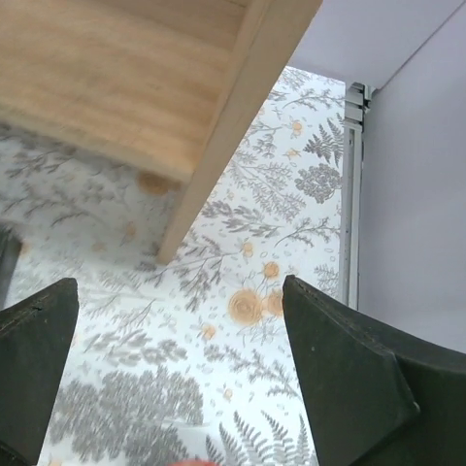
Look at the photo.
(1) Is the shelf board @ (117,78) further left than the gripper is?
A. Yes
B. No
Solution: A
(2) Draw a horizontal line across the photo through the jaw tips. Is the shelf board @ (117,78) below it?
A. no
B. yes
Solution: A
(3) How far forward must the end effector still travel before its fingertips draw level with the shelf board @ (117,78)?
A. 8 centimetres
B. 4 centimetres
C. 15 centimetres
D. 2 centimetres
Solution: C
